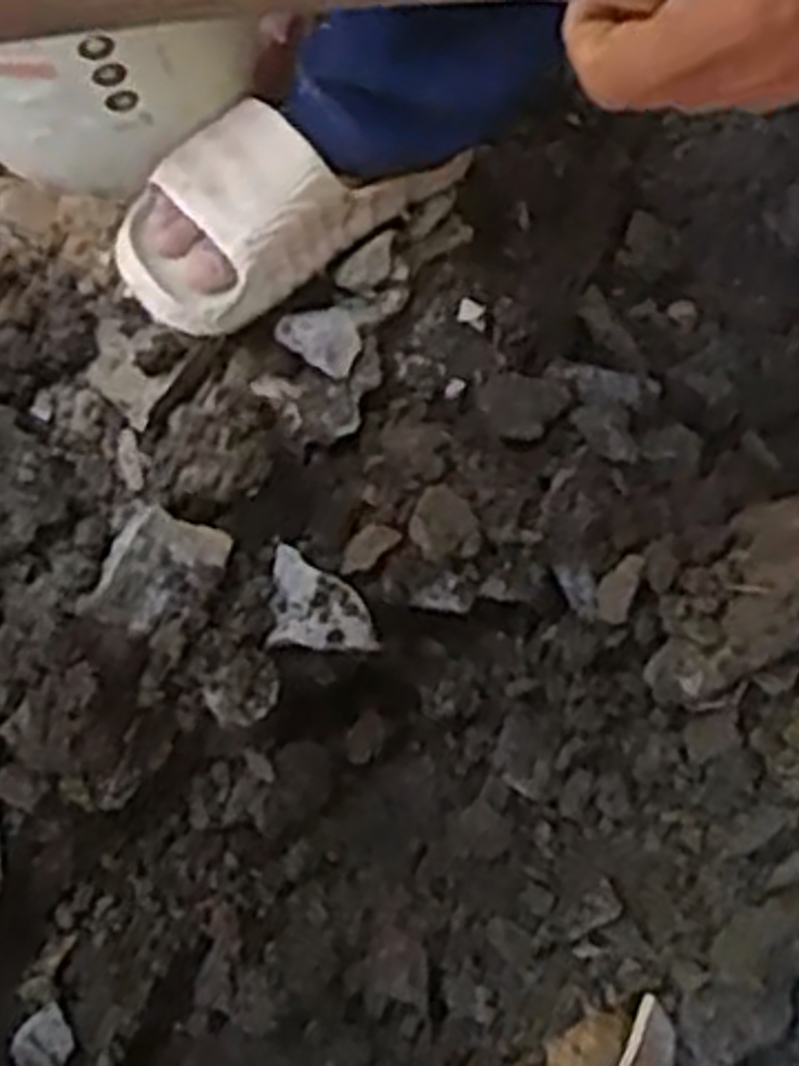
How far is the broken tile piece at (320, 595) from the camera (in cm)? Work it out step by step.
Edges: (266, 641), (378, 641)
Real size ≈ 7.4 cm
Size in the image = 378 − 266 = 112 px
Focal length ≈ 1390 px
Distance from the camera = focal length × real size ÷ size in the image = 1390 × 7.4 ÷ 112 = 91.8 cm
